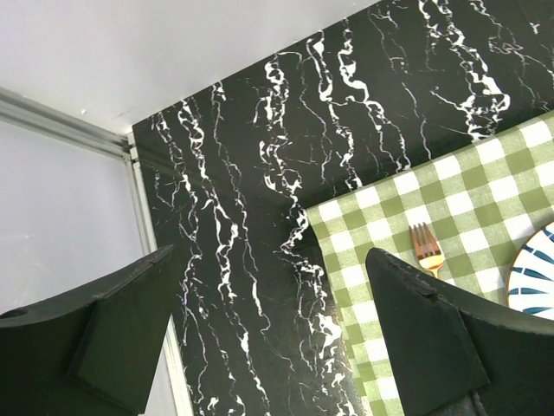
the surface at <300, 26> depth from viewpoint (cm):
48.6
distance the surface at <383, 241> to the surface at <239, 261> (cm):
20.8
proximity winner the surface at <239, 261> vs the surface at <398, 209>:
surface at <398, 209>
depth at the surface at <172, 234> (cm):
54.5
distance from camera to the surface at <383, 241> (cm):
43.6
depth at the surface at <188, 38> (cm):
44.6
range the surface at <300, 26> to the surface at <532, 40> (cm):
29.5
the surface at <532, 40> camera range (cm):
40.9
